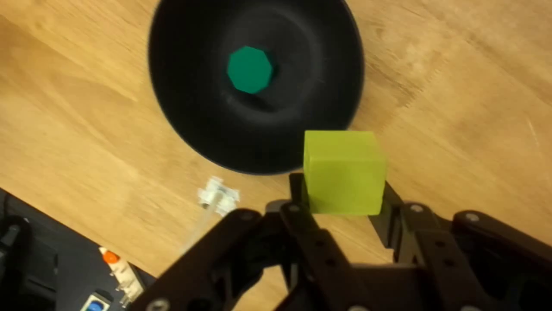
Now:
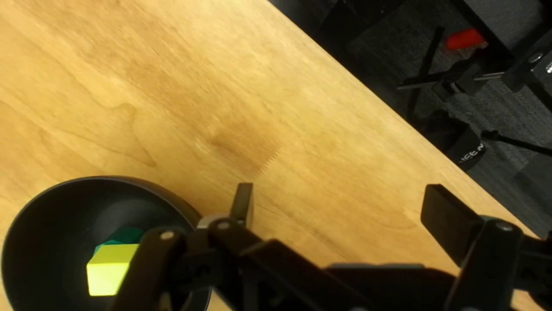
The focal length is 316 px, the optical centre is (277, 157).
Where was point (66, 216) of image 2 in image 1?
[198, 27]
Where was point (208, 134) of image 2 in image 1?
out of view
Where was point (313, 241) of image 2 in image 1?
[468, 50]
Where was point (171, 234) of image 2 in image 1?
on the gripper
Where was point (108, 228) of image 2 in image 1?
[235, 50]
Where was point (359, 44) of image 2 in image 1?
out of view
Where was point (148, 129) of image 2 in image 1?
out of view
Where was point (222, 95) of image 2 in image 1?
out of view
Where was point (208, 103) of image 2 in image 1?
out of view
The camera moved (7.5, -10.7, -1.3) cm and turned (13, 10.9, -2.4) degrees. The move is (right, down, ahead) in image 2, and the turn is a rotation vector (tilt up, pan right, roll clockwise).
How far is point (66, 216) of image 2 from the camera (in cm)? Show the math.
In image 1: (198, 27)
Lens distortion: small
With the camera's turn undone = (198, 27) rotated by (-13, -10.9, 2.4) degrees = (142, 95)
Shift in y = 95 - 216 = -121 px
Pixels from centre = 95 - 157 = -62 px
Depth = (focal length · move down - pixels from centre · move ahead) / shift = (316 · (-10.7) - (-62) · (-1.3)) / (-121) = (-3381.2 - 80.6) / (-121) = -3461.8 / (-121) = 28.6 cm
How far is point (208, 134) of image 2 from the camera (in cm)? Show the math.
In image 1: out of view, so can't triangulate
Estimated depth ≈ 30.7 cm
